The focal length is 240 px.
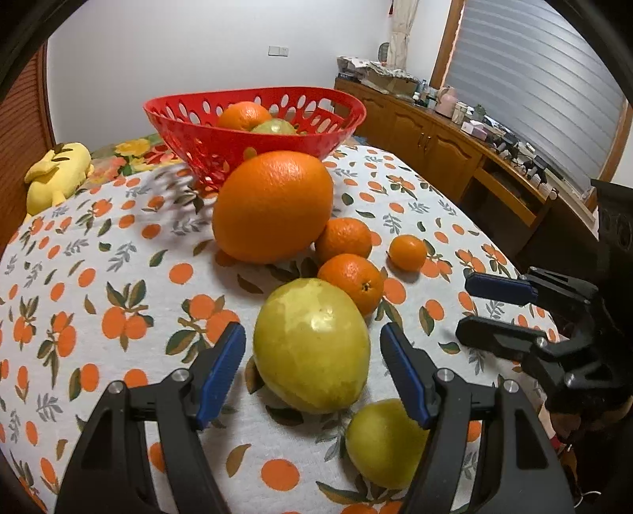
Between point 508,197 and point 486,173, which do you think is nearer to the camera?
point 508,197

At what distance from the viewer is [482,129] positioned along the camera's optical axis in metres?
1.040

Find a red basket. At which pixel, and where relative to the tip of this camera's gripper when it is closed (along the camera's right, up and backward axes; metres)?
(206,135), offset (-0.077, 0.126, -0.014)

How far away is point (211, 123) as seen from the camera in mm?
278

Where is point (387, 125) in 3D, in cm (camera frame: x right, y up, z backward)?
(52.7, 98.4, -149.1)

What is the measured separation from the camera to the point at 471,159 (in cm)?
104.3

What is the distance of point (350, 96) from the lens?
0.837ft

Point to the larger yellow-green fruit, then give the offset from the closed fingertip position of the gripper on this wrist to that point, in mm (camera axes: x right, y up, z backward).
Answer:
(313,344), offset (0, 1, 33)

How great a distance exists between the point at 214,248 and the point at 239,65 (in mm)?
1998

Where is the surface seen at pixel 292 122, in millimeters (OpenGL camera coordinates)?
(-32, 204, -312)

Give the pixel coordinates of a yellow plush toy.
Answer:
(59, 170)

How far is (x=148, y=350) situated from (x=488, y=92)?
206.0cm

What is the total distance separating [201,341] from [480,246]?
0.333 meters

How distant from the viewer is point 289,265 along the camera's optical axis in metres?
0.195

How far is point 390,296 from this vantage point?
19.1cm

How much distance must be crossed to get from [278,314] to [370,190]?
0.792 feet

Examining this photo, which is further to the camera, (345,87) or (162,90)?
(345,87)

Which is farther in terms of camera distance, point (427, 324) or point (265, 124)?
point (265, 124)

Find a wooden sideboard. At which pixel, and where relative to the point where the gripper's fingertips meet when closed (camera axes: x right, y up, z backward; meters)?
(455,158), offset (0.809, 0.631, -1.002)

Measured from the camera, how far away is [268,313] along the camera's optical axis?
0.368ft

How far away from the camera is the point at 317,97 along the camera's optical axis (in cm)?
29.1
